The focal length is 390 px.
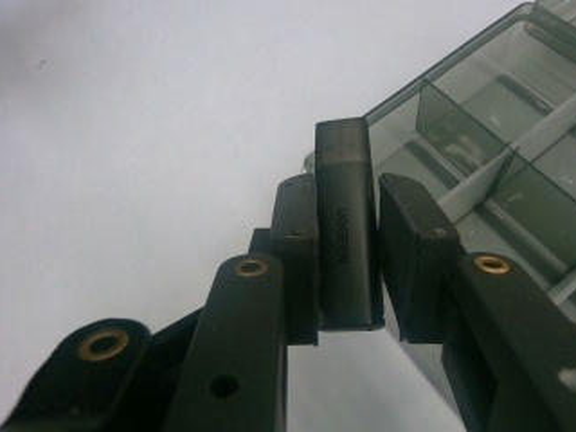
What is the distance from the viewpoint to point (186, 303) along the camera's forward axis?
18.6 cm

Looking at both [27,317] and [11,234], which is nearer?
[27,317]

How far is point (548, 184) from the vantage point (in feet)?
0.442

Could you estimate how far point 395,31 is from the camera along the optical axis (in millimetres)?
224

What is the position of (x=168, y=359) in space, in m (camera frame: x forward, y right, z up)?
(0.067, -0.020, -0.024)

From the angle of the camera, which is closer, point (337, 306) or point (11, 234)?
point (337, 306)

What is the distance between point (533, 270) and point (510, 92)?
9.4 cm

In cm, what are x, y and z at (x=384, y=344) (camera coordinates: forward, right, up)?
(15.9, 4.0, -5.4)

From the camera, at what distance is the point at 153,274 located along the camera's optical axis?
0.195 metres

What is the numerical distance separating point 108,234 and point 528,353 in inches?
7.99

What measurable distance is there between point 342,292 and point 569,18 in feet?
0.703

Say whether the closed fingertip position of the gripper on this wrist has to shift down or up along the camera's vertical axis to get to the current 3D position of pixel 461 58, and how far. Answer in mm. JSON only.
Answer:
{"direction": "up", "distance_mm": 78}

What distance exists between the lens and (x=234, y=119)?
0.734ft

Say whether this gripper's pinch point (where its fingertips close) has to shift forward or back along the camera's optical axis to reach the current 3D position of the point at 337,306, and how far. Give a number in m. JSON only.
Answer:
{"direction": "back", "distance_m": 0.020}

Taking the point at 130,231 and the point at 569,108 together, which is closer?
the point at 569,108

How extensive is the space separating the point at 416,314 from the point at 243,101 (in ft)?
0.591

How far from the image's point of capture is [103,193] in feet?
0.727

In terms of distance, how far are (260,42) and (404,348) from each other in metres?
0.196

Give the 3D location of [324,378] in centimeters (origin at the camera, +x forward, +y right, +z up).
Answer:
(15.9, 1.5, -6.7)

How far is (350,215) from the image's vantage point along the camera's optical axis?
98mm

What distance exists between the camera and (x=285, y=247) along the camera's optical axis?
0.079 metres

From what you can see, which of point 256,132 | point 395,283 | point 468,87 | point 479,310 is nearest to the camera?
point 479,310

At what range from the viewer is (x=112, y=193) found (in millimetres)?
220

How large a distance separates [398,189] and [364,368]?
0.313 feet

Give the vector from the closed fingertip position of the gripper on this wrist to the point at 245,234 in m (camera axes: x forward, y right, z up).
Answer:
(0.082, -0.038, -0.001)

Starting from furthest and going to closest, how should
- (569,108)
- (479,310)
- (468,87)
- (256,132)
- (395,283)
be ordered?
(256,132) → (468,87) → (569,108) → (395,283) → (479,310)

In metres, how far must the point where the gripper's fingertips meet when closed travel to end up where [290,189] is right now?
0.026
